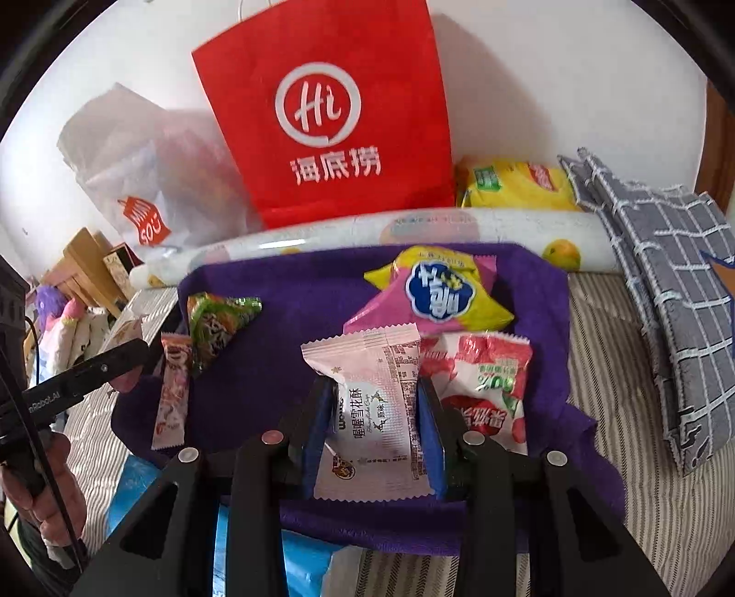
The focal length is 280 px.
- Need depth of pixel (369, 196) from the camera.
- 262 mm
- Which would the camera see as farther away: pixel (268, 269) or pixel (401, 69)?
- pixel (268, 269)
- Which is farther out, pixel (422, 274) or pixel (580, 319)?
- pixel (580, 319)
- Estimate how far from the lens pixel (439, 412) is.
- 89 mm
- How far into the scene is pixel (305, 490), counting from the camera?
- 61 mm
